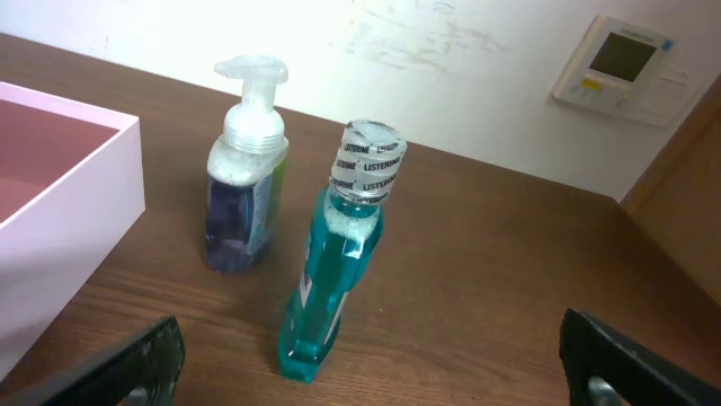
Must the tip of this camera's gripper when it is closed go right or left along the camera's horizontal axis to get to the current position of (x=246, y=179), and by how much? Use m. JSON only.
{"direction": "left", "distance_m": 0.077}

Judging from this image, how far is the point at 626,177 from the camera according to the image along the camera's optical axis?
67.8 cm

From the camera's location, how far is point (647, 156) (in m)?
0.652

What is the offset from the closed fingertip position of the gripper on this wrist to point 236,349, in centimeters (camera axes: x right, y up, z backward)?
(-8.5, -6.8, -16.0)

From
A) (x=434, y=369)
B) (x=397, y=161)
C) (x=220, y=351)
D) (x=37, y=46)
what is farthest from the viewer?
(x=37, y=46)

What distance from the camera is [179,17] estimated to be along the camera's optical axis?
0.524m

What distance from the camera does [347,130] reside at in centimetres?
17.8

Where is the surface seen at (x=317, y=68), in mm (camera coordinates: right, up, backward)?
(-62, 206, -564)

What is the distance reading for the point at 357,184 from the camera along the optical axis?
0.586 feet

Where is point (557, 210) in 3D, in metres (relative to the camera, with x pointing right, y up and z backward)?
(0.321, -0.014, -0.583)

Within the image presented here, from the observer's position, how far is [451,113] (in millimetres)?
606

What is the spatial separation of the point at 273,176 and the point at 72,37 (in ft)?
1.638

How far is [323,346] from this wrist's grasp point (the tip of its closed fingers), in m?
0.154

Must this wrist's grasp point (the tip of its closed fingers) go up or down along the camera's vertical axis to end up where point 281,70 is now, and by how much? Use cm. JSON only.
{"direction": "up", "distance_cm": 12.1}

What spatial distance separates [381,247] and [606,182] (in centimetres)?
54.0

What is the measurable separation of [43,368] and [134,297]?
0.063m

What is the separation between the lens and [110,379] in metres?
0.069

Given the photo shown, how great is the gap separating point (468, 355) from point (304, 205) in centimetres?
22.2

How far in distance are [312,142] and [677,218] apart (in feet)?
1.953

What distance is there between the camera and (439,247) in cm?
41.6

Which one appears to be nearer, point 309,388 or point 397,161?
point 397,161

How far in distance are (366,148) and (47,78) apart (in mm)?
528

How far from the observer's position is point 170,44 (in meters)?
0.545

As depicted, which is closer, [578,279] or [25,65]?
[578,279]

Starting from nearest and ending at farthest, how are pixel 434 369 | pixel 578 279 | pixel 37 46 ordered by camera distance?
pixel 434 369 → pixel 578 279 → pixel 37 46

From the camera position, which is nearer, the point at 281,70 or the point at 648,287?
the point at 281,70

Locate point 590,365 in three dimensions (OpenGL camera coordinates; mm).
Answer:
(52, -36, -80)
